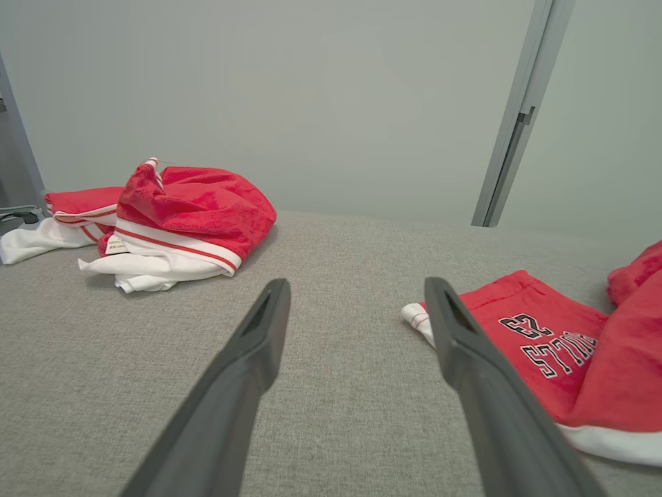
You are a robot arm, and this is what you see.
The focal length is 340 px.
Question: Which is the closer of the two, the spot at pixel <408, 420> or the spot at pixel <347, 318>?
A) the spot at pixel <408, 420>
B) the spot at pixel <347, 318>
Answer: A

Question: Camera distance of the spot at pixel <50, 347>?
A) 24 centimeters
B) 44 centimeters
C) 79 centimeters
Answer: A

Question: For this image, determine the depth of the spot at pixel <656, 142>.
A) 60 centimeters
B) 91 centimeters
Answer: A

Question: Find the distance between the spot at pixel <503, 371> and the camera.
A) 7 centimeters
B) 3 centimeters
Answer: A

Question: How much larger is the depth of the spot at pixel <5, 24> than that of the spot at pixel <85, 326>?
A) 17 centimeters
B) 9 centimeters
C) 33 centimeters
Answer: C

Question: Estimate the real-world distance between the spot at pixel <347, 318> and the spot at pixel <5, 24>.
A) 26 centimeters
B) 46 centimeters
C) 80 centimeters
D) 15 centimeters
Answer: C

